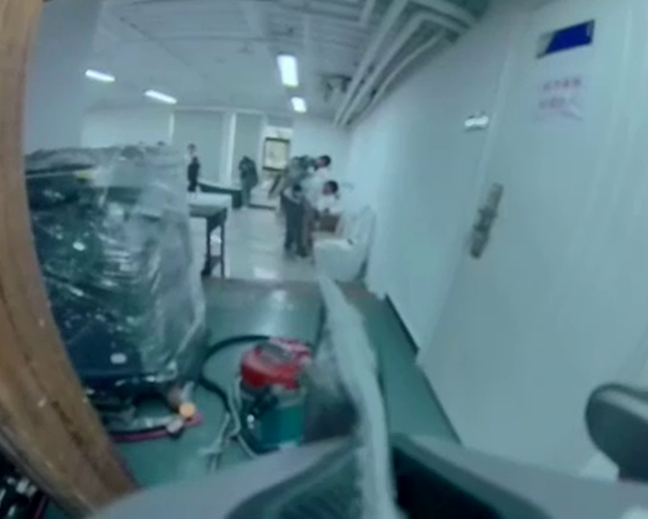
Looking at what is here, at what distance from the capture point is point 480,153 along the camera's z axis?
3.986 feet

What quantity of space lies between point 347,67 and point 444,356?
4072 mm

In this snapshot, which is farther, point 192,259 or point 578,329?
point 192,259

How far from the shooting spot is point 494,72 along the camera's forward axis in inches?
43.84

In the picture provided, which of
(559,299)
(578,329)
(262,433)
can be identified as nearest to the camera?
(578,329)

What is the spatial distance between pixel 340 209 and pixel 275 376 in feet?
12.990

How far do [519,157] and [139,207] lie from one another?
1361 millimetres

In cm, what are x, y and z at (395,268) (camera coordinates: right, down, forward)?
(61.5, 6.9, 227.6)

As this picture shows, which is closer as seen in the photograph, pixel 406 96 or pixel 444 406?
pixel 444 406

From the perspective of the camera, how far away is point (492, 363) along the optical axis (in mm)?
888

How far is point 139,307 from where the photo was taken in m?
0.823

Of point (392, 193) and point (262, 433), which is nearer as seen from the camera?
point (262, 433)

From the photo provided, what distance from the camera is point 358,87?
3.661 m

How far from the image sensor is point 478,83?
1.268m

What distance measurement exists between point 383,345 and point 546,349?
3.840 ft

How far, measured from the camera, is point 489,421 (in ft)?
2.705

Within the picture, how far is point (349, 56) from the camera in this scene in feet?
10.619

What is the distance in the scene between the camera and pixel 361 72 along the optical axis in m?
2.929

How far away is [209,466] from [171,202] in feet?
3.195

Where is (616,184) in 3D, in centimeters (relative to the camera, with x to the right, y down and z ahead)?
(77.2, -25.1, 47.9)

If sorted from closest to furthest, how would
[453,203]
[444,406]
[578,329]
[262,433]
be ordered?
[578,329] → [262,433] → [444,406] → [453,203]

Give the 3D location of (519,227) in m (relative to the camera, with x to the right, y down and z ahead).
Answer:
(0.733, -0.149, 0.870)

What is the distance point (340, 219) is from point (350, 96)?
2.008 m
